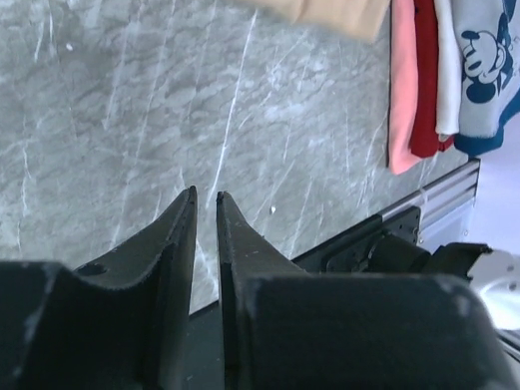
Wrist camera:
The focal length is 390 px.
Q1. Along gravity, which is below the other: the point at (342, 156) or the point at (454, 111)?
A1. The point at (342, 156) is lower.

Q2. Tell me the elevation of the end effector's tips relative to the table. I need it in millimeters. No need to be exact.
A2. The drop is 154 mm.

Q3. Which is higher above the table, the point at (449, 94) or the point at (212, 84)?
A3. It's the point at (449, 94).

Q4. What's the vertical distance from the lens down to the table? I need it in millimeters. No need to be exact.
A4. The camera is at 270 mm.

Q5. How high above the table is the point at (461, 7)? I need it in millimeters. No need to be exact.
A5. Its height is 70 mm.

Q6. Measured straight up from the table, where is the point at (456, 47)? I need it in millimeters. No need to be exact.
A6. Its height is 67 mm.

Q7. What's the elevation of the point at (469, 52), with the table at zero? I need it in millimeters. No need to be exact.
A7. Its height is 79 mm.

